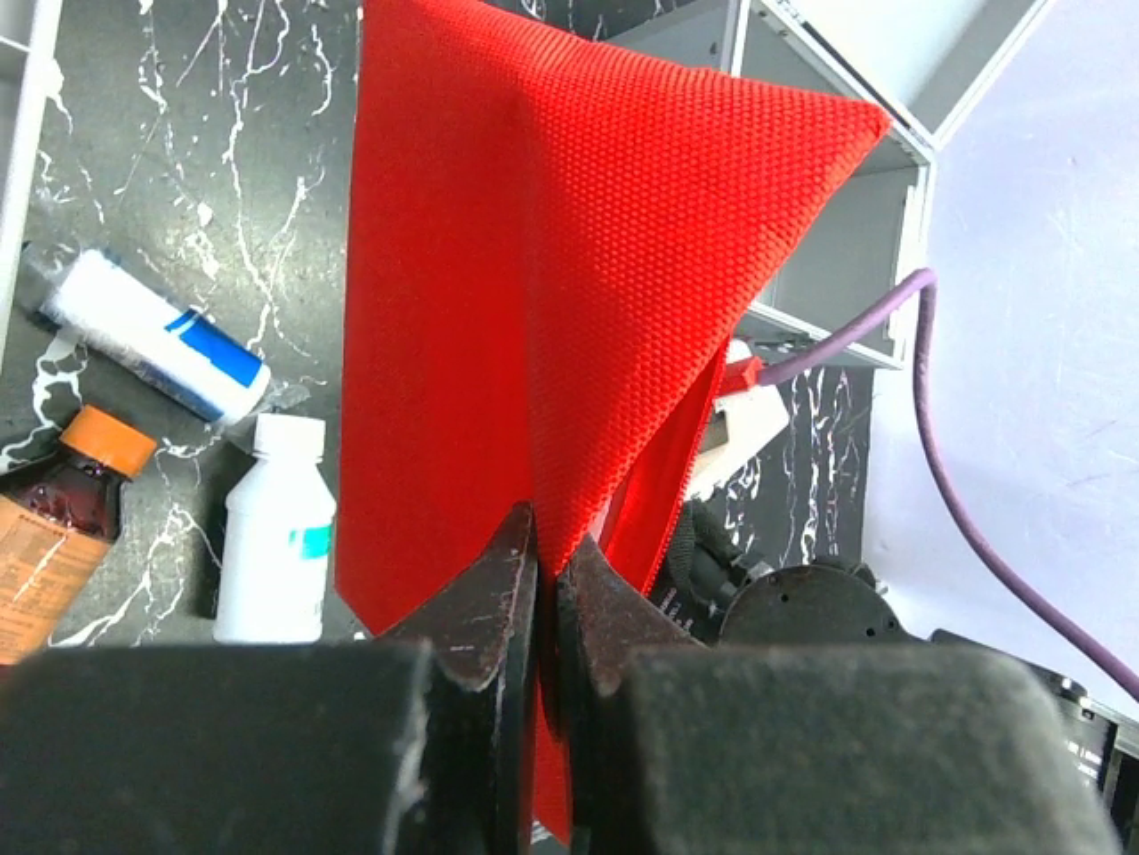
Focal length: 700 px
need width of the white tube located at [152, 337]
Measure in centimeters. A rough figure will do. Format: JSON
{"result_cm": 3}

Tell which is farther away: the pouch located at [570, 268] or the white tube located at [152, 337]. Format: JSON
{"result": "white tube"}

